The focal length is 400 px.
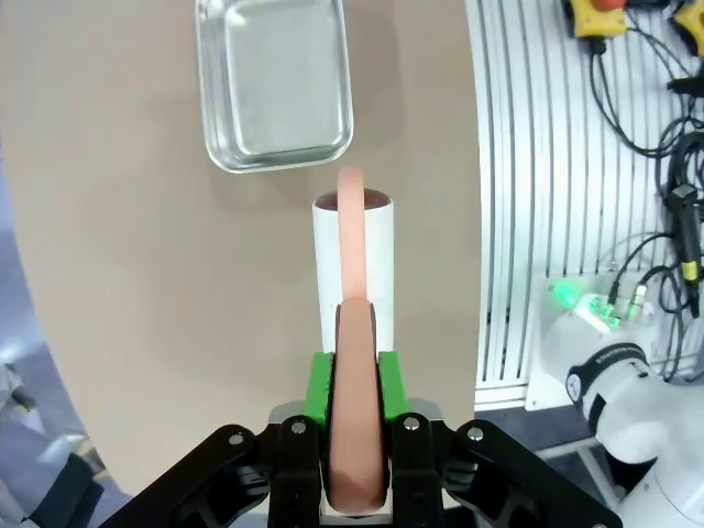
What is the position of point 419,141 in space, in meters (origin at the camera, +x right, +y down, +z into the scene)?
(0.065, -0.122, 0.363)

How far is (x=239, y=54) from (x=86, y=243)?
284 millimetres

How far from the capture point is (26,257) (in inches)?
16.43

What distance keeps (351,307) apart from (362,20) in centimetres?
30.2

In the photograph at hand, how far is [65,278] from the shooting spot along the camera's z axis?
425 mm

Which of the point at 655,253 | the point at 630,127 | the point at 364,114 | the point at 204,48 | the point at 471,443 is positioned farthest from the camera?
the point at 655,253

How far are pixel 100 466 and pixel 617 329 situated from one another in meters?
2.250

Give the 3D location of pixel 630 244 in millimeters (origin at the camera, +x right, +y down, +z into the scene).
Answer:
(443, -40, 526)

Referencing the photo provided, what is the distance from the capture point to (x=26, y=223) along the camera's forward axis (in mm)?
402

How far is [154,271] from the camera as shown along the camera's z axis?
41.6 cm

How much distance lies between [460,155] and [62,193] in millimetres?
457

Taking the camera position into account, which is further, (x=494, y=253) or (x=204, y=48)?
(x=494, y=253)

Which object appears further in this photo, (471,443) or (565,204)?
(565,204)

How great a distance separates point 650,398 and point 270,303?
0.443 meters

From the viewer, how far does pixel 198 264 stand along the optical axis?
411mm

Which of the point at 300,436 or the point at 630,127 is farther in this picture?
the point at 630,127

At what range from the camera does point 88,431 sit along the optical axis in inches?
20.16

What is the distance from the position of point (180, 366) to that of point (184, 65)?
34.8 cm

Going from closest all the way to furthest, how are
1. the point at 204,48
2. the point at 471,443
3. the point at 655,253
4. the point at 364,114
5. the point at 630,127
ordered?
the point at 471,443 → the point at 204,48 → the point at 364,114 → the point at 630,127 → the point at 655,253

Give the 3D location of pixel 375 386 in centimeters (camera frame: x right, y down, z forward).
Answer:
(0.8, 3.8, 12.6)

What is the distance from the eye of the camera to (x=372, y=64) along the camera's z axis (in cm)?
34.2

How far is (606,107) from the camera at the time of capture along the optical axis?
464 mm

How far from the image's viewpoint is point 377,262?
19.5 cm
